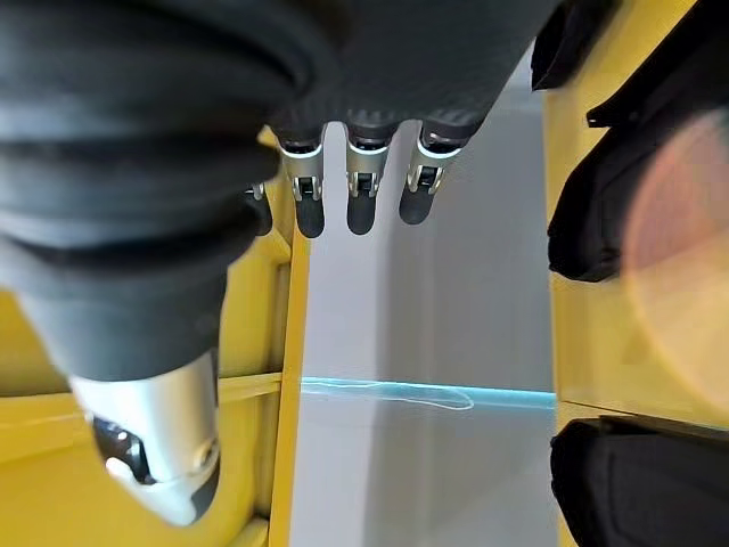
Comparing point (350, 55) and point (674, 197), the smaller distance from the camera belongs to point (350, 55).
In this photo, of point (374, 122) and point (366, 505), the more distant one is point (366, 505).
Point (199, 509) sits ten centimetres from the camera.
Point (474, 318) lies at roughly seventy-eight centimetres from the camera.
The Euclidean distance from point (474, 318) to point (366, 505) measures forty-five centimetres.
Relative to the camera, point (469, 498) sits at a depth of seventy-two centimetres.
